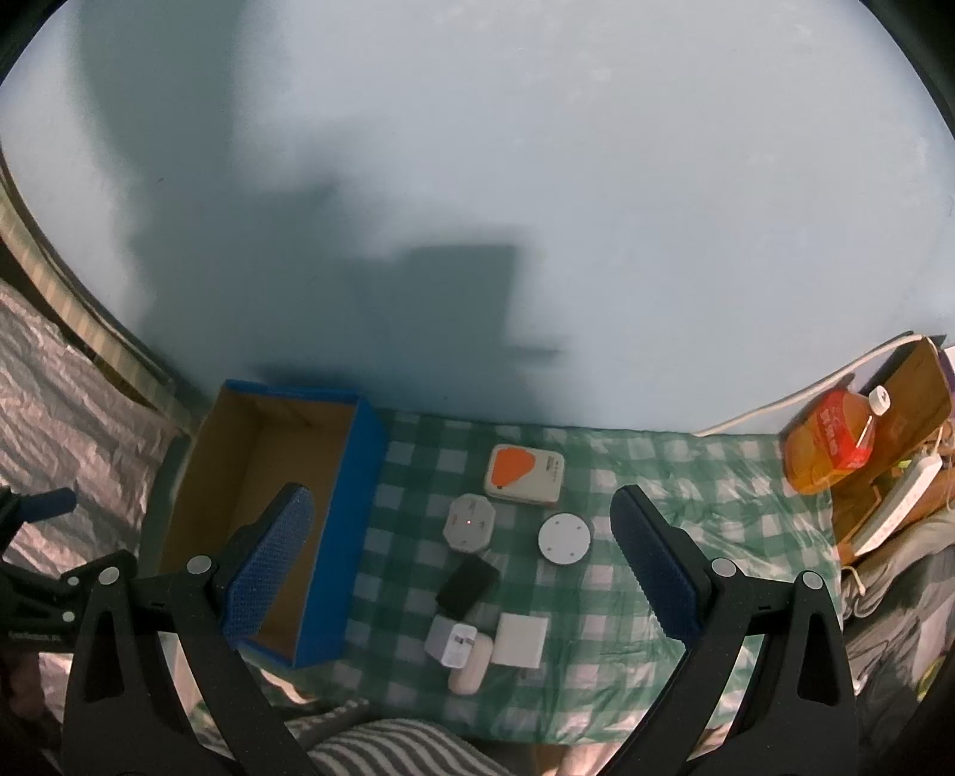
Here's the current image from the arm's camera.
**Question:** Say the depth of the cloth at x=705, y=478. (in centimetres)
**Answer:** roughly 42.0 cm

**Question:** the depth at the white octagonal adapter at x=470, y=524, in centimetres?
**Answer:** roughly 41.5 cm

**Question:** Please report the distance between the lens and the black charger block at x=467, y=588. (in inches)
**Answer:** roughly 13.8 in

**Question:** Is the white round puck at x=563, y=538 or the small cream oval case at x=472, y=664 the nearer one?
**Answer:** the small cream oval case

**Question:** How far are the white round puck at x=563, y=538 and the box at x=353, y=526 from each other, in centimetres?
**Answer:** roughly 24.4 cm

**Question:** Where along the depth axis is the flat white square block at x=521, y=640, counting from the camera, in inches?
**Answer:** roughly 12.7 in

